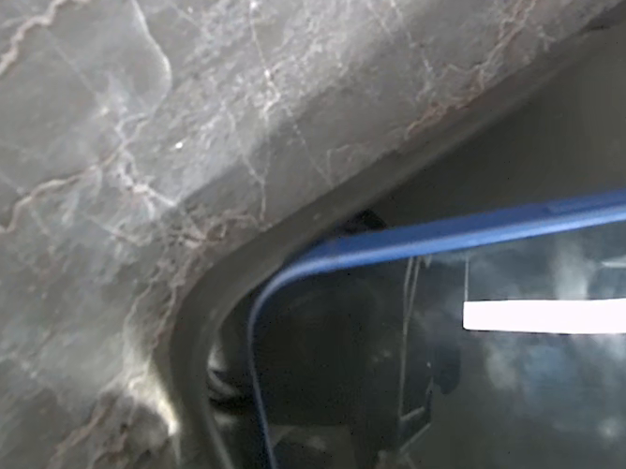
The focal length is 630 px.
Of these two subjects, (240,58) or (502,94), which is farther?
(502,94)

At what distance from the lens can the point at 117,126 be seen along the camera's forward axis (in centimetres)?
8.9

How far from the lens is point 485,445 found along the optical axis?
99 mm

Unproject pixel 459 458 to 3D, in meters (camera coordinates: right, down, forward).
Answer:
(0.021, 0.029, 0.099)

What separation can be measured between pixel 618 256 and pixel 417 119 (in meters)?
0.042

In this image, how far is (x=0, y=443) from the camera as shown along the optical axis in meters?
0.090

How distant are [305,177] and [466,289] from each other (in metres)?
0.032

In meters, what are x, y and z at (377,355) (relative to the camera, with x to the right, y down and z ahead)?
(0.009, 0.015, 0.095)

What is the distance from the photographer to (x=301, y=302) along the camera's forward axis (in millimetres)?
93

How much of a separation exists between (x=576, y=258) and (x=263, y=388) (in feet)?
0.156

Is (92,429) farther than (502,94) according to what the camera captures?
No

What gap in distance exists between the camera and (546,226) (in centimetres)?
9.0

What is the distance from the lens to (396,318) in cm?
9.3

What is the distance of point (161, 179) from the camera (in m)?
0.095

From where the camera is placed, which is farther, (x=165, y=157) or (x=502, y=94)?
(x=502, y=94)

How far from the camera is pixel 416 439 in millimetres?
98

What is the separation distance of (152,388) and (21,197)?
0.115 ft

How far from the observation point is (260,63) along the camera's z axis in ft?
0.326

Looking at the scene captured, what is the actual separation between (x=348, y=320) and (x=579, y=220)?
0.034 metres

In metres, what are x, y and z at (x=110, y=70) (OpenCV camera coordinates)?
(-0.029, -0.022, 0.087)

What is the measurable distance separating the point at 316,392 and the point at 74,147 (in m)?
0.048
